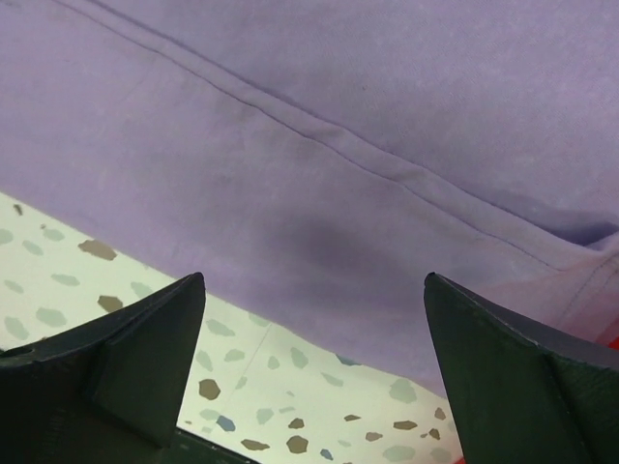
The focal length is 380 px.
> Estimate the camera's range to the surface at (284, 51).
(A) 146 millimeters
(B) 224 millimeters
(A) 146 millimeters
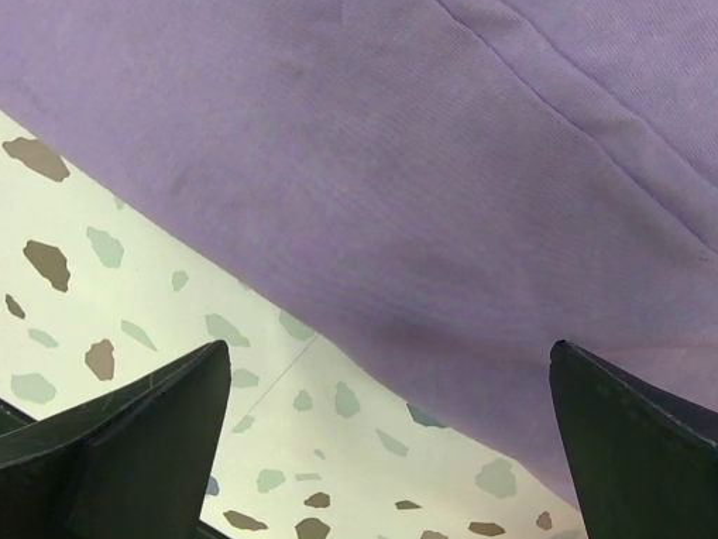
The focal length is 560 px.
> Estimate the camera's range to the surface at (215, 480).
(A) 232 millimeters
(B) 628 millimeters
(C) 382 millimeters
(A) 232 millimeters
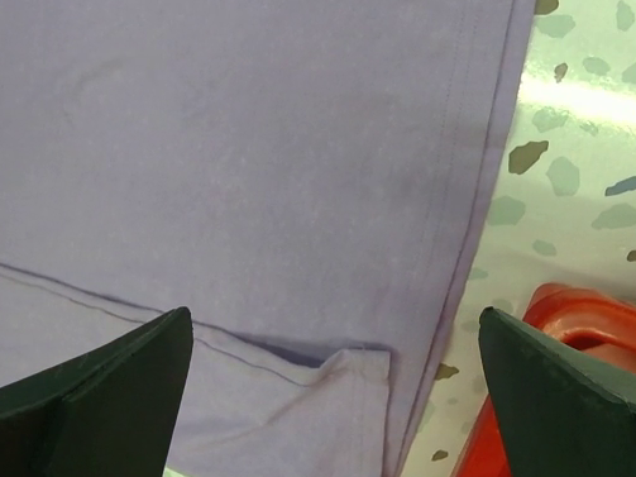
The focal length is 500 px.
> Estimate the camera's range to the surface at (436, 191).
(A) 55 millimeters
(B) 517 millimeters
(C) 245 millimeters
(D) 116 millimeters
(C) 245 millimeters
